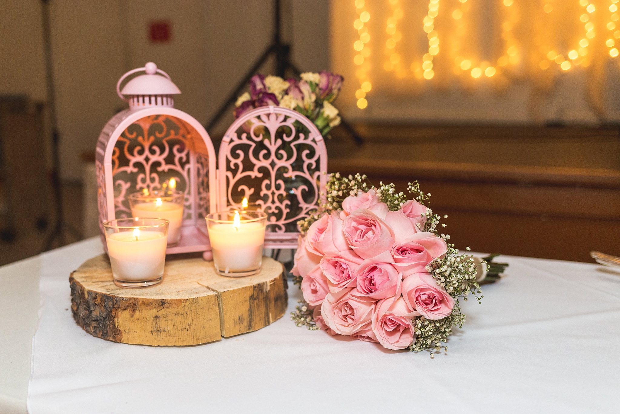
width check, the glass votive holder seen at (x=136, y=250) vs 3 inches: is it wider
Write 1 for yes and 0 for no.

0

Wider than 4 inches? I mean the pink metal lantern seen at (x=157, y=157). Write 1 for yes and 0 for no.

1

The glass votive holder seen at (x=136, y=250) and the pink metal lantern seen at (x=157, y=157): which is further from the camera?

the pink metal lantern

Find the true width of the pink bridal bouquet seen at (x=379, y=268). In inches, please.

7.2 inches

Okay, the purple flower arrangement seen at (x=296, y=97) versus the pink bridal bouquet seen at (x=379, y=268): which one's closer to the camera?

the pink bridal bouquet

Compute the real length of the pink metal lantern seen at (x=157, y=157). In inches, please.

9.4 inches

